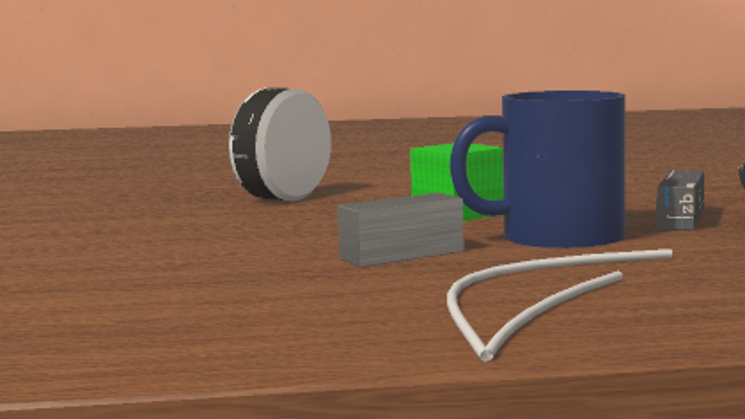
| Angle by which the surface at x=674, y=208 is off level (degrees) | 90 degrees |
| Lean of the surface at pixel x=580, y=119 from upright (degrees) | 0 degrees |
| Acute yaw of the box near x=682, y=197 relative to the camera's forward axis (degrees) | 21 degrees |
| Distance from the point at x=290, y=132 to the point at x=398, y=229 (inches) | 9 in |
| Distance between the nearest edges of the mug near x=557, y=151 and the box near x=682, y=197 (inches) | 1 in |
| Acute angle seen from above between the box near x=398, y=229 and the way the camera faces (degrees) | 62 degrees |
